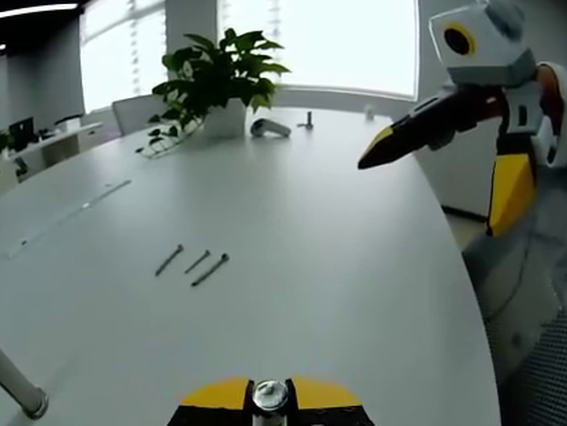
- Which has the lower depth value, pixel x=316, y=407 or pixel x=288, y=296?
= pixel x=316, y=407
- For this image, is pixel x=321, y=49 less than 4 meters away from the camera? (yes/no)
= Yes.
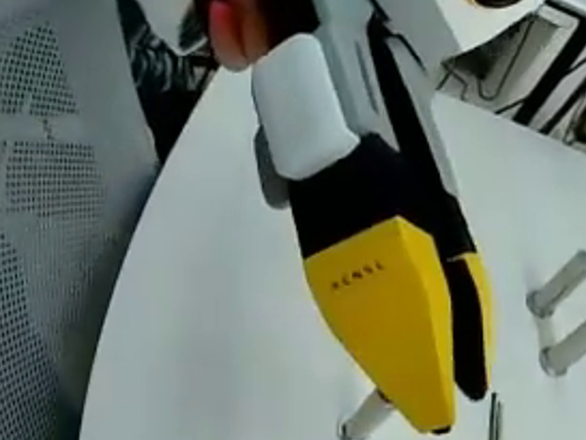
- Which has the lower depth value, pixel x=189, y=292 or pixel x=432, y=385?
= pixel x=432, y=385
- For this image, is pixel x=430, y=245 less than 0.04 meters away from the camera? (yes/no)
= No.
